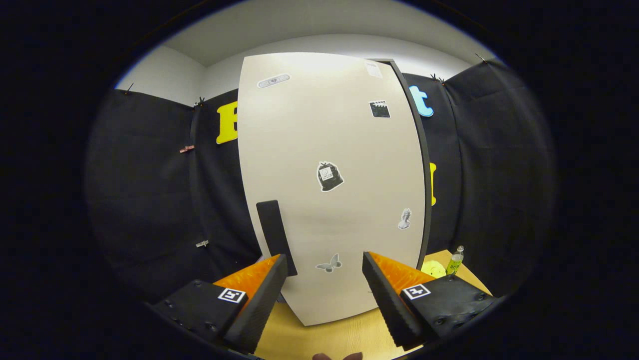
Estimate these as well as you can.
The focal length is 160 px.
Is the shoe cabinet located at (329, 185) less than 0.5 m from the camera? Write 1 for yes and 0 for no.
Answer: 1
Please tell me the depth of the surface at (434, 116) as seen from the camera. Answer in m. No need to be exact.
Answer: 0.72
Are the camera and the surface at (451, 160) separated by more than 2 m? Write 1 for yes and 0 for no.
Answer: 0
